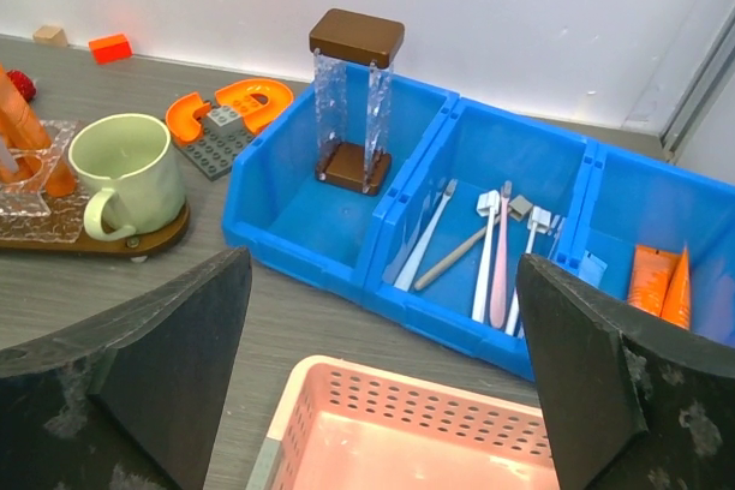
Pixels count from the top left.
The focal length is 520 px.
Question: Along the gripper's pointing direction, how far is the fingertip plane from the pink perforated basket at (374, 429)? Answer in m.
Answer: 0.045 m

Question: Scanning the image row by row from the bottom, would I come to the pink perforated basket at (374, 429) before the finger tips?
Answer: yes

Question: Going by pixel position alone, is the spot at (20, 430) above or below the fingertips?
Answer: below

